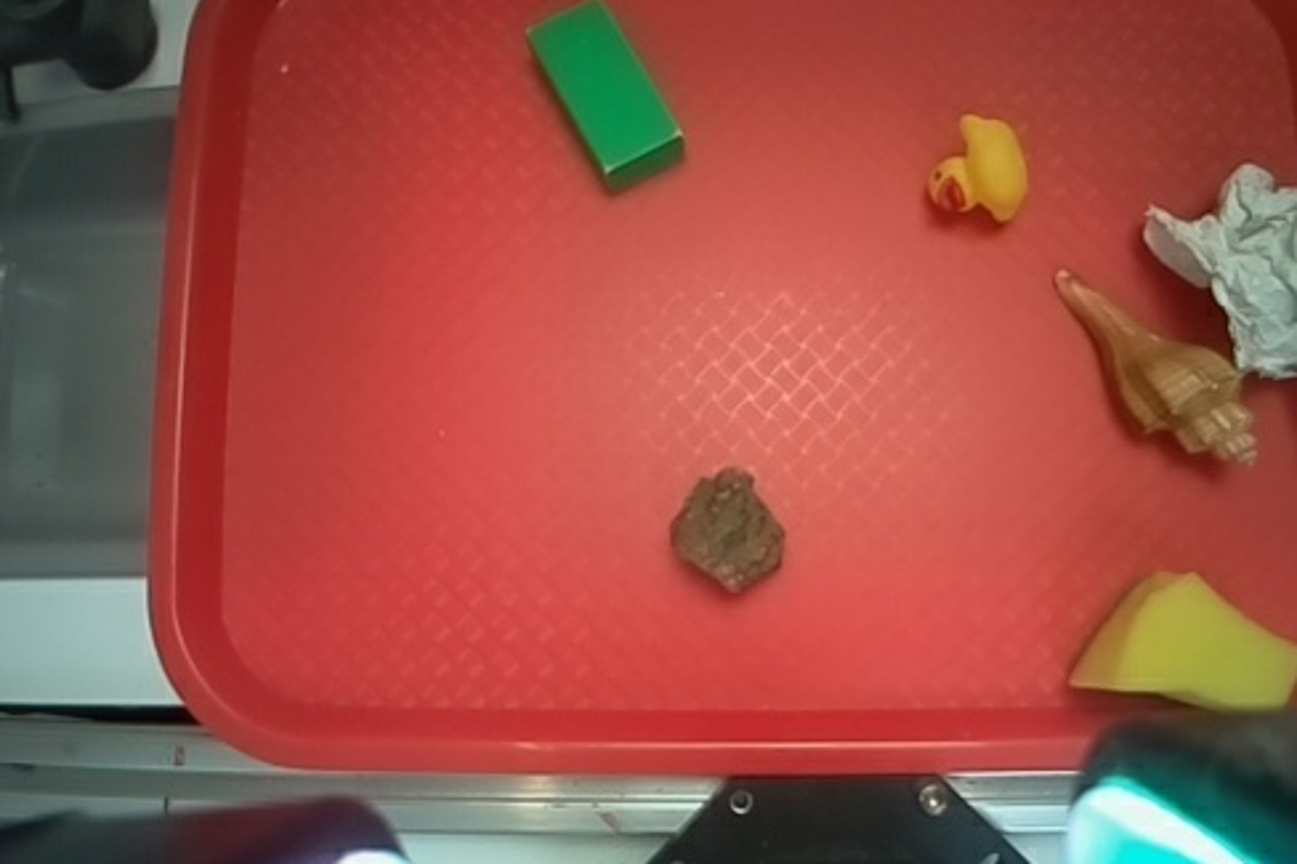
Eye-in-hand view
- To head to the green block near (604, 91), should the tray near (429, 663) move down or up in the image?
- Up
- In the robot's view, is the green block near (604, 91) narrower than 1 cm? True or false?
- False
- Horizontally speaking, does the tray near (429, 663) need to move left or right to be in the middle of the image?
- Right
